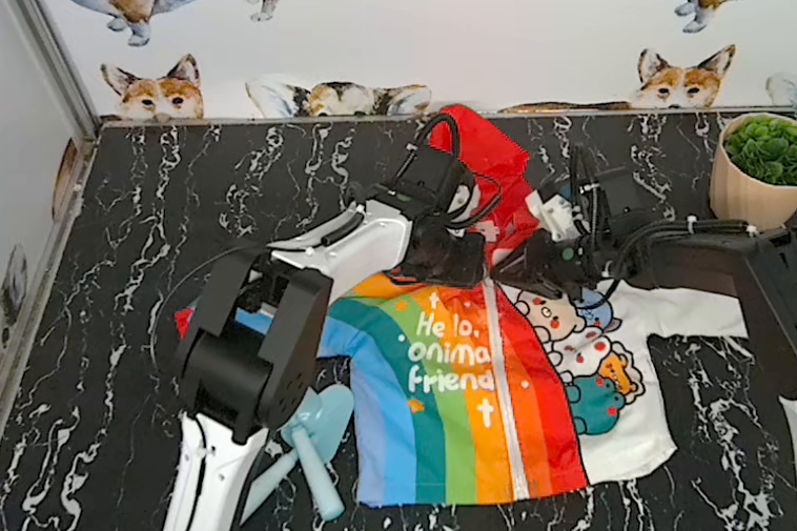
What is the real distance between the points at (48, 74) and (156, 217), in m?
0.267
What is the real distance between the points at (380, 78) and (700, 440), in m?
0.695
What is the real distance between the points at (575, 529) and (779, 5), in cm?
78.1
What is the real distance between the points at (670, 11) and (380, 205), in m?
0.601
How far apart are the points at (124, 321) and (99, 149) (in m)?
0.349
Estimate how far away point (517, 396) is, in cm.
92.6
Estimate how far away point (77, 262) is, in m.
1.071
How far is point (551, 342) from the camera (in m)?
0.983
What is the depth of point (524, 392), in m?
0.927
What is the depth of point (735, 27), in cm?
115.4
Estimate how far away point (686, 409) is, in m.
0.937
